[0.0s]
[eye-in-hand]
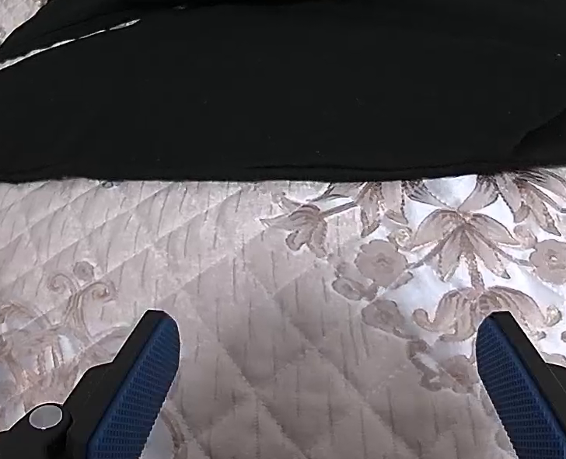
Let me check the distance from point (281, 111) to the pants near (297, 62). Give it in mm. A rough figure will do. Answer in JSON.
{"estimate_mm": 47}
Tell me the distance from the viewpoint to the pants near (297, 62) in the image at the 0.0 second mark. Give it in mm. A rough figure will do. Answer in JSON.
{"estimate_mm": 291}
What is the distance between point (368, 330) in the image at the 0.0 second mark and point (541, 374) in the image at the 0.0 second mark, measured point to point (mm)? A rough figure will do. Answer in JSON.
{"estimate_mm": 108}
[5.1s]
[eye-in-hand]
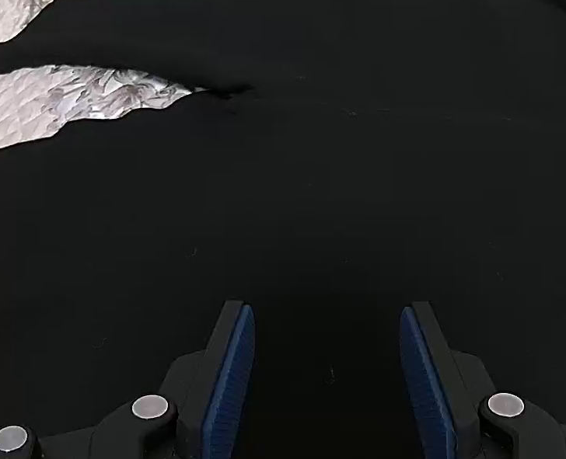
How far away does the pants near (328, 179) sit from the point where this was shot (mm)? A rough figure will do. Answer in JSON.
{"estimate_mm": 217}
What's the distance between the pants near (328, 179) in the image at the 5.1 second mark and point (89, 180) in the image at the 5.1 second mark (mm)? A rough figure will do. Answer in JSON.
{"estimate_mm": 133}
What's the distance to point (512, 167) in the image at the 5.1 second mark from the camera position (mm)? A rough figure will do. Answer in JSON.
{"estimate_mm": 197}
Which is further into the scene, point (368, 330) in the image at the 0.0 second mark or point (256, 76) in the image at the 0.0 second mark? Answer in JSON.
{"estimate": "point (256, 76) in the image at the 0.0 second mark"}
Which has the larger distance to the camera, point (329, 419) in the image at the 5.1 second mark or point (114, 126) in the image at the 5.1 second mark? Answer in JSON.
{"estimate": "point (114, 126) in the image at the 5.1 second mark"}
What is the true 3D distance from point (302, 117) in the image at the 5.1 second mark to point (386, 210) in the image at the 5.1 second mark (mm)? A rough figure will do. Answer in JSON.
{"estimate_mm": 77}
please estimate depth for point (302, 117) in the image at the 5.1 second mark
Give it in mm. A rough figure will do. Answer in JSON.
{"estimate_mm": 246}
